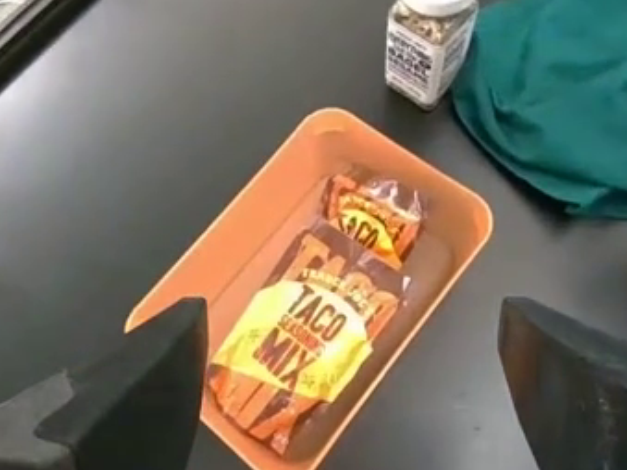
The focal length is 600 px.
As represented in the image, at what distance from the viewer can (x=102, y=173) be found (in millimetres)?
437

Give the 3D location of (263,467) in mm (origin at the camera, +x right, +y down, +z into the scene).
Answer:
(-25, 116, 303)

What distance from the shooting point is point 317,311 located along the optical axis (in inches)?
13.78

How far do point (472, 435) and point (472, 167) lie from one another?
0.571ft

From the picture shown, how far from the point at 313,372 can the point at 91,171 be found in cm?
22.8

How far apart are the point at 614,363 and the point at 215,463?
32.1cm

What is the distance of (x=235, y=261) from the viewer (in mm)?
373

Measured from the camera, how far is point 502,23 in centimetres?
44.4

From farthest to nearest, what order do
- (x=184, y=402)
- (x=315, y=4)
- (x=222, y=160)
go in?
1. (x=315, y=4)
2. (x=222, y=160)
3. (x=184, y=402)

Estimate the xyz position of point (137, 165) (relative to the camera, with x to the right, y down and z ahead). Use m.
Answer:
(-0.129, -0.051, 0.436)

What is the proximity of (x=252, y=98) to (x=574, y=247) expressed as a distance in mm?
247

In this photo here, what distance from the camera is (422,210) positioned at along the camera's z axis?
0.363 metres

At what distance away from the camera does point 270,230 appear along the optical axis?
386 millimetres

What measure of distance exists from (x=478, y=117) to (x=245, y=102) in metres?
0.169

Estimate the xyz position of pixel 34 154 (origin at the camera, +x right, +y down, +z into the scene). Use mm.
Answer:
(-212, -61, 448)

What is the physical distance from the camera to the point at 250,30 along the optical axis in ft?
1.545

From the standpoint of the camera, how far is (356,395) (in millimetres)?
337

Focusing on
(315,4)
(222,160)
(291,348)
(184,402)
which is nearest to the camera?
(184,402)

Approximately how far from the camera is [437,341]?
374 mm

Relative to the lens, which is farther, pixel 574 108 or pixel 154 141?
pixel 154 141

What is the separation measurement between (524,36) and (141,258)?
316 millimetres

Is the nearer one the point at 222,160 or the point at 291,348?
the point at 291,348

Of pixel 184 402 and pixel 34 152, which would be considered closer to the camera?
pixel 184 402
